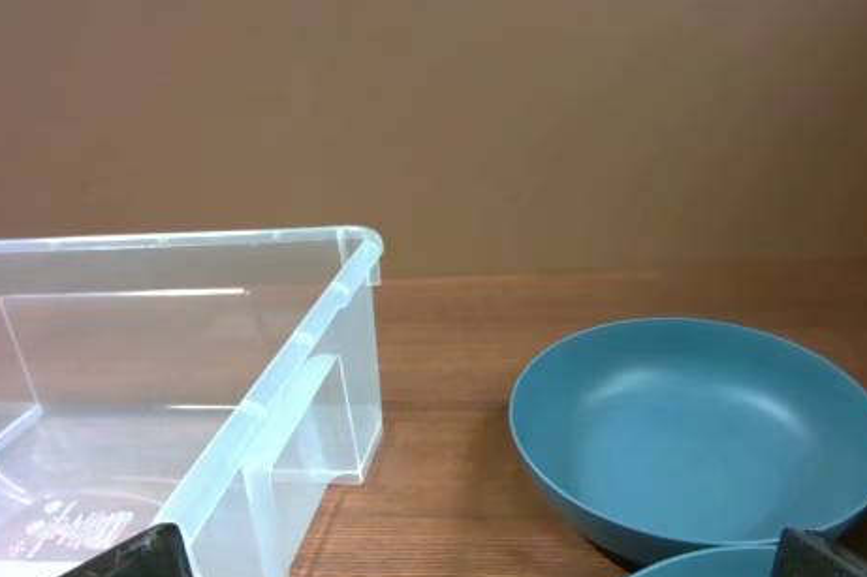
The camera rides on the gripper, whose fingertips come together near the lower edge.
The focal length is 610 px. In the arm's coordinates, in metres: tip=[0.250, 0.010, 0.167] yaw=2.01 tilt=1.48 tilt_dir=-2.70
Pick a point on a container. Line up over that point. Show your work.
Container: at (140, 388)
Where the gripper would land: below the picture
Error right in the picture ~ -0.275 m
Error up in the picture ~ 0.299 m
Picture right, in the arm's axes = (cos(yaw), sin(yaw)) = (cos(2.01), sin(2.01)) = (-0.425, 0.905)
Picture up, in the arm's axes = (-sin(yaw), cos(yaw)) = (-0.905, -0.425)
Move = error right * picture right + error up * picture up = -0.275 * (-0.425, 0.905) + 0.299 * (-0.905, -0.425) = (-0.154, -0.376) m
New position = tip + move = (0.250, 0.010) + (-0.154, -0.376) = (0.096, -0.366) m
Distance to move = sqrt((-0.154)**2 + (-0.376)**2) = 0.406 m
Lined up to begin with (within 0.02 m)? 0.406 >= 0.02, so no
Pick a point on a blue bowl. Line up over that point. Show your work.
Blue bowl: at (704, 438)
Where the gripper would land: below the picture
Error right in the picture ~ 0.119 m
Error up in the picture ~ 0.238 m
Picture right, in the arm's axes = (cos(yaw), sin(yaw)) = (cos(2.01), sin(2.01)) = (-0.425, 0.905)
Picture up, in the arm's axes = (-sin(yaw), cos(yaw)) = (-0.905, -0.425)
Move = error right * picture right + error up * picture up = 0.119 * (-0.425, 0.905) + 0.238 * (-0.905, -0.425) = (-0.266, 0.007) m
New position = tip + move = (0.250, 0.010) + (-0.266, 0.007) = (-0.016, 0.017) m
Distance to move = sqrt((-0.266)**2 + 0.007**2) = 0.266 m
Lined up to begin with (within 0.02 m)? 0.266 >= 0.02, so no
